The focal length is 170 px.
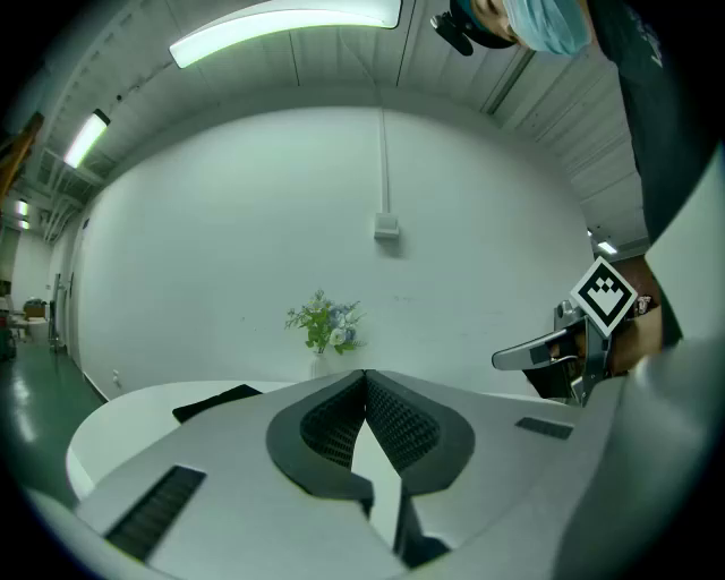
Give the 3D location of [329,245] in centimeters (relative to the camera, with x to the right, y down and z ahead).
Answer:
(-13.1, -16.6, 63.8)

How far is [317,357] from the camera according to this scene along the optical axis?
52.8 centimetres

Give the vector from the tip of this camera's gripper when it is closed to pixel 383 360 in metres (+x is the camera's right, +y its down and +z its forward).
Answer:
(0.066, 0.210, 0.481)

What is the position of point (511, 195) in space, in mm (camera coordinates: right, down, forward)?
(889, -559, 758)

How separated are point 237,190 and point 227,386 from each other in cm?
84.8

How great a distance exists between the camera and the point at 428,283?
641 mm

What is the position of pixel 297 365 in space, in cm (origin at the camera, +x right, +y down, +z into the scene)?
(-24.0, 28.1, 57.1)

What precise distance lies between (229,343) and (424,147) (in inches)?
52.40

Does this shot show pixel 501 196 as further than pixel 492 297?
Yes

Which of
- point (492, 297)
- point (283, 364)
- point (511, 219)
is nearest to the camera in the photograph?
point (283, 364)

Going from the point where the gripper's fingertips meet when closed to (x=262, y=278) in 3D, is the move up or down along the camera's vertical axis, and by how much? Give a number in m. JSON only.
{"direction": "up", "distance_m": 0.094}

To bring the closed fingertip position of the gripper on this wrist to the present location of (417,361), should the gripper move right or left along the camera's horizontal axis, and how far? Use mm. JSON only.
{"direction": "right", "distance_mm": 195}

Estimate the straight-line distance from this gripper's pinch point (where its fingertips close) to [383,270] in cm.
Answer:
54.6

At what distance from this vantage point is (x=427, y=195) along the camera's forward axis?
2.300 feet

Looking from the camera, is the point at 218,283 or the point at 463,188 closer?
the point at 218,283

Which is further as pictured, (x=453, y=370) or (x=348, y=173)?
(x=348, y=173)

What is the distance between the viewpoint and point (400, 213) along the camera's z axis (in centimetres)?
67.7

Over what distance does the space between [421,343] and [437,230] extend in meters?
0.47

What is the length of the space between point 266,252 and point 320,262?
227 mm

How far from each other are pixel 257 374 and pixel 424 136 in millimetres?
1447

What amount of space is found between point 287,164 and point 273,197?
0.665 feet

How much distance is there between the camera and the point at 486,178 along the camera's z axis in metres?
0.76

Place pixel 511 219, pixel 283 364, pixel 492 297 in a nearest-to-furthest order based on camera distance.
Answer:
pixel 283 364 → pixel 492 297 → pixel 511 219

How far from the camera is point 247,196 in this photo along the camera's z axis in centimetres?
65.2

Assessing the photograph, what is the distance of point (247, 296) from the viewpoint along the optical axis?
1.950 feet

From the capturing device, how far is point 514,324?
642 mm

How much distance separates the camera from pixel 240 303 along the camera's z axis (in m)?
0.59
